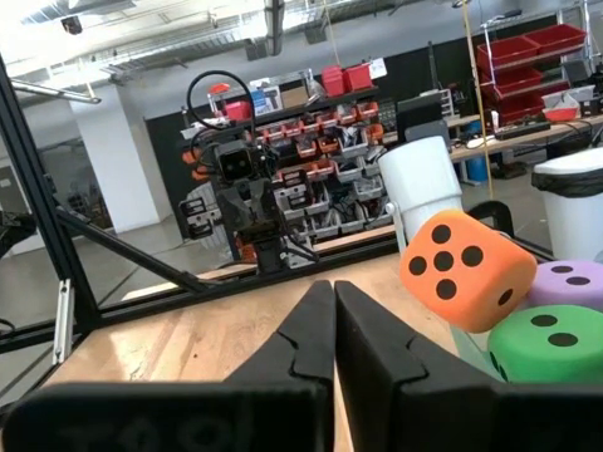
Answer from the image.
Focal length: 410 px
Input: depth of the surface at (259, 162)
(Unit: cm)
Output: About 58.5 cm.
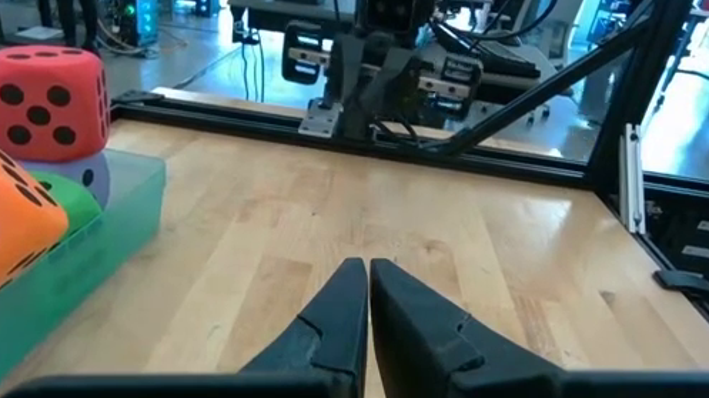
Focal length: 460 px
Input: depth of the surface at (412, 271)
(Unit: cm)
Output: About 45.6 cm.
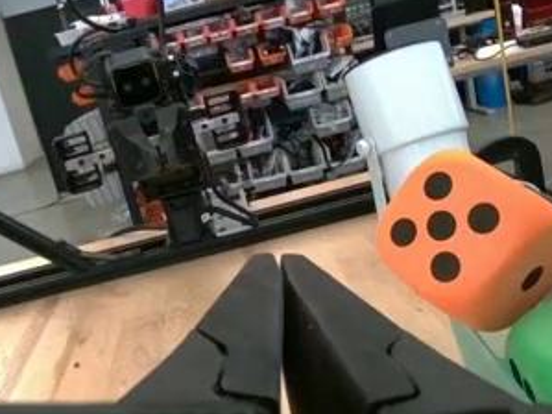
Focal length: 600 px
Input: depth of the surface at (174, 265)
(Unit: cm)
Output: About 73.8 cm.
